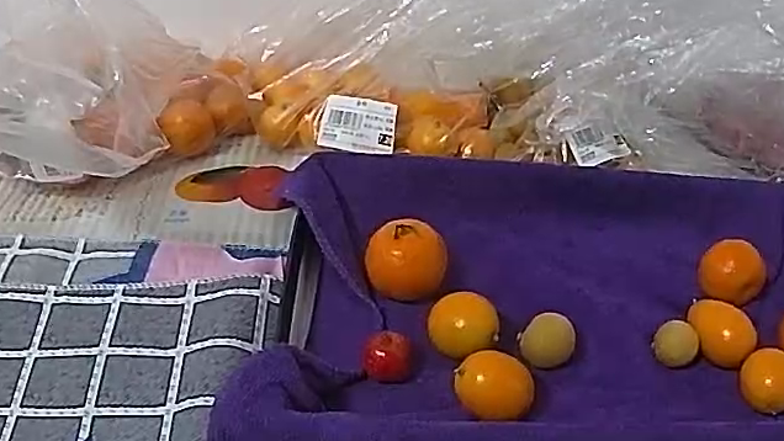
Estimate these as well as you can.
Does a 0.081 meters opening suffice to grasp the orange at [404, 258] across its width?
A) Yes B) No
A)
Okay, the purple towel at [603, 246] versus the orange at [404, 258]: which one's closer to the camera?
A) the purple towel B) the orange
B)
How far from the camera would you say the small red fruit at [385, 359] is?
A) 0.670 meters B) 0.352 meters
B)
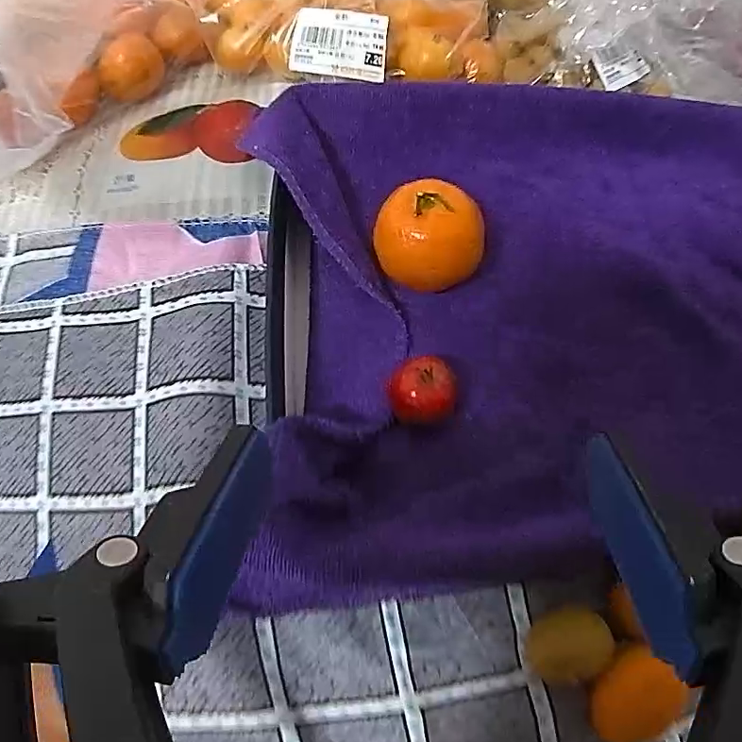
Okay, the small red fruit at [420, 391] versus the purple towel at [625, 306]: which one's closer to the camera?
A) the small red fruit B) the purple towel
A)
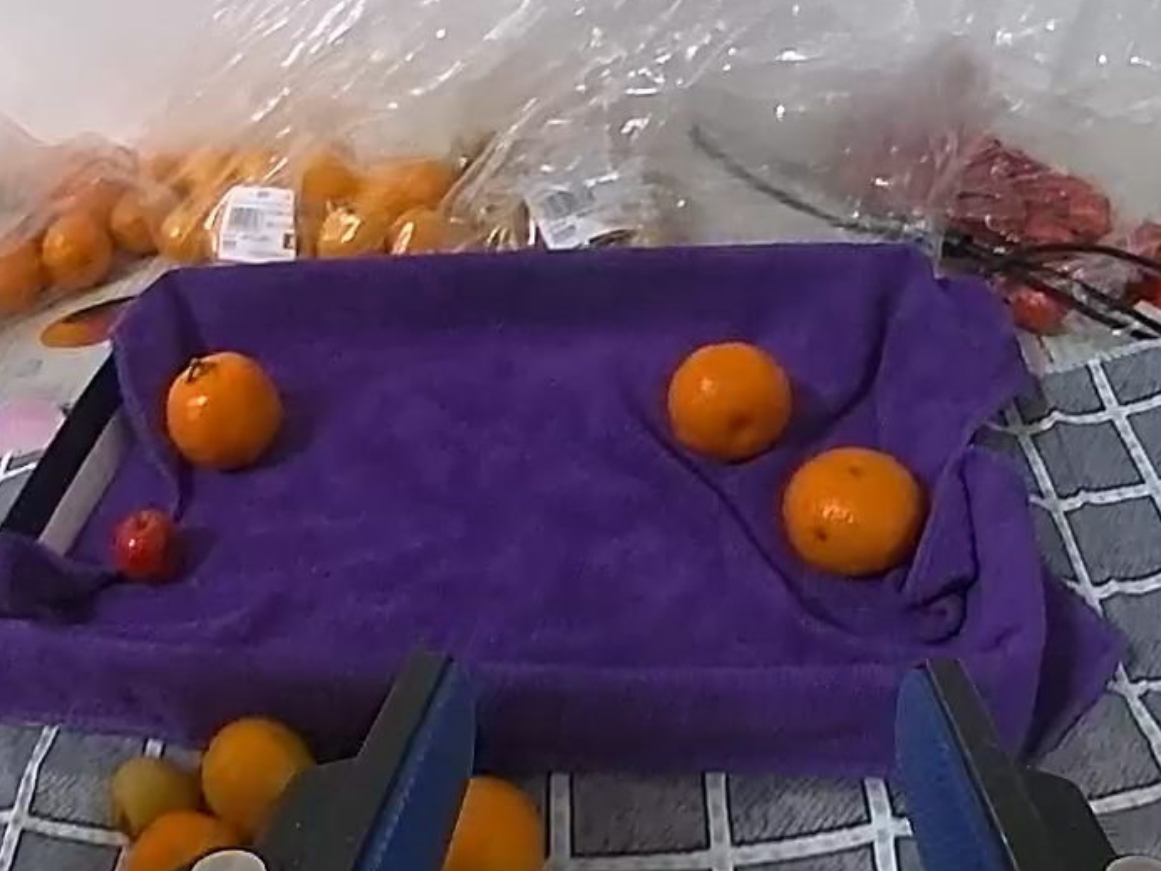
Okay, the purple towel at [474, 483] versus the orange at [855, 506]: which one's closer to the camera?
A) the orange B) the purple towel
A)
